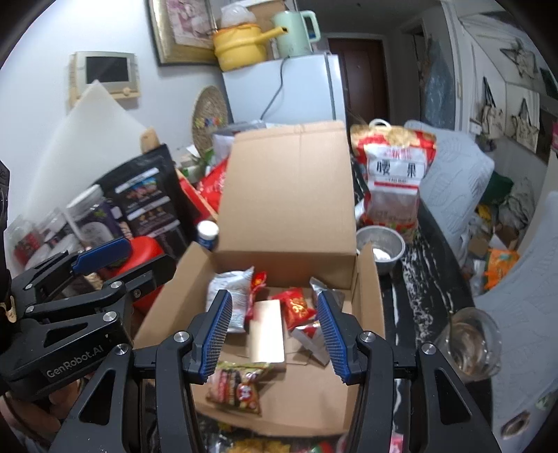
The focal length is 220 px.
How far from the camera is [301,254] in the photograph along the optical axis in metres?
0.318

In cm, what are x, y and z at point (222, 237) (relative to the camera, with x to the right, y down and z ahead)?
(-8.8, 0.0, 35.4)

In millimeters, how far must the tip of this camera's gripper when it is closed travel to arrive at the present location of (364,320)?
139

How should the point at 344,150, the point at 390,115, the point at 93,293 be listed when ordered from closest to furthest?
the point at 93,293, the point at 344,150, the point at 390,115

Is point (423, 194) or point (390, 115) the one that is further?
point (390, 115)

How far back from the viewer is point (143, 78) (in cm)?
43.0

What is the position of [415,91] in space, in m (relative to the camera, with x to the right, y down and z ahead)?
(1.871, -1.944, 1.894)

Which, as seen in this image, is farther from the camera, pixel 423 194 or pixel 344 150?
pixel 423 194

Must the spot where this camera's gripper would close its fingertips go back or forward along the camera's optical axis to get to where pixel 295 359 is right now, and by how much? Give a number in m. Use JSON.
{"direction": "forward", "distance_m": 0.142}

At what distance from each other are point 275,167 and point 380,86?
3.628 meters

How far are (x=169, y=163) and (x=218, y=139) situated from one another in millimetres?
225

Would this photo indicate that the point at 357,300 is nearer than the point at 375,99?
Yes

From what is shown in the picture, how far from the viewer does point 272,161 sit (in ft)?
1.209

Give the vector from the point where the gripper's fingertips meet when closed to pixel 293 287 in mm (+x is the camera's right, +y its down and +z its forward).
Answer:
(31, 50, 236)

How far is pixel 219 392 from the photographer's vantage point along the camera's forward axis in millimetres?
205

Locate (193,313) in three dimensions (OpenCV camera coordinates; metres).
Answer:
(-0.122, 0.113, 0.293)

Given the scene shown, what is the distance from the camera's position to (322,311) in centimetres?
10.8

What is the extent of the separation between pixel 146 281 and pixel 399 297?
365mm

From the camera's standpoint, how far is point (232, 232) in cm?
35.2

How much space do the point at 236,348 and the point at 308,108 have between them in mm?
904

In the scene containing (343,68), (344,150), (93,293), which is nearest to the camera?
(93,293)

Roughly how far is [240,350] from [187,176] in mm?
528

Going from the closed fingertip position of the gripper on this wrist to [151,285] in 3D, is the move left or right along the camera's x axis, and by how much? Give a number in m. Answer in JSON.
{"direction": "left", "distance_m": 0.074}

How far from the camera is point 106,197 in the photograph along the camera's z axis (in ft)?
0.944

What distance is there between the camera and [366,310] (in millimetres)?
214

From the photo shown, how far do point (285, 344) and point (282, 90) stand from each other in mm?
909

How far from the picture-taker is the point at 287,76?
0.708m
